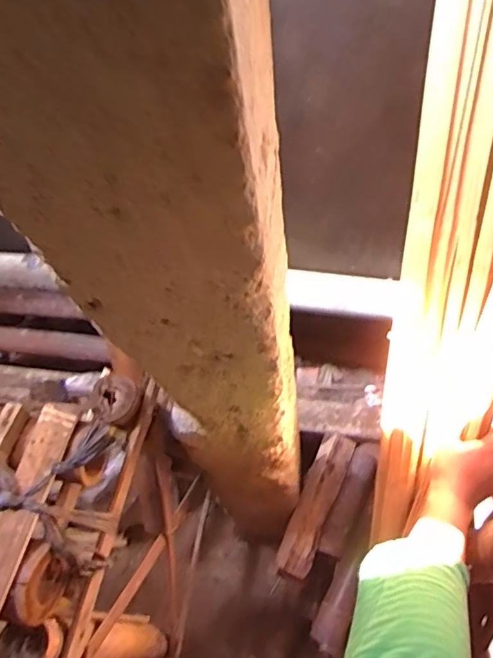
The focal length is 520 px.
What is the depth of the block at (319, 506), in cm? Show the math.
Edges: (341, 434), (288, 576)
Real size ~ 31.5 cm
Apparent size = sqrt((341 - 288)**2 + (576 - 434)**2) = 152 px
Distance from the camera = focal length * real size / apparent size = 520 * 31.5 / 152 = 107.8 cm
